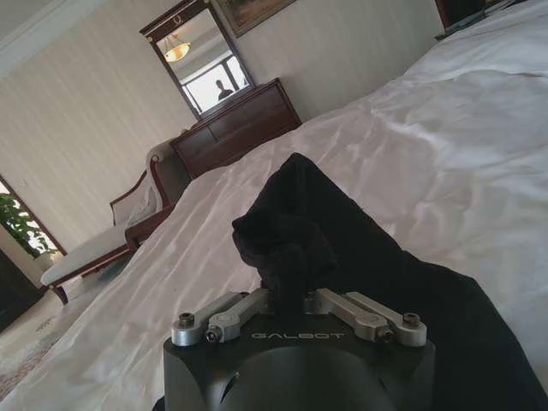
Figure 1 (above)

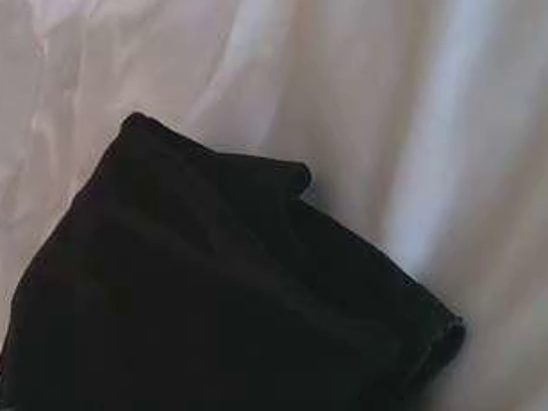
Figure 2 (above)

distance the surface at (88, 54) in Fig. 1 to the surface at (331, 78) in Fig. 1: 8 feet
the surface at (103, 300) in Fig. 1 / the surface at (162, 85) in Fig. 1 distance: 10 feet
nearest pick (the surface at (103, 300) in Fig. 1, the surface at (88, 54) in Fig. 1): the surface at (103, 300) in Fig. 1
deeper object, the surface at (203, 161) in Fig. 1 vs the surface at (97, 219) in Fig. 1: the surface at (97, 219) in Fig. 1
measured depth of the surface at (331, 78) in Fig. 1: 11 feet
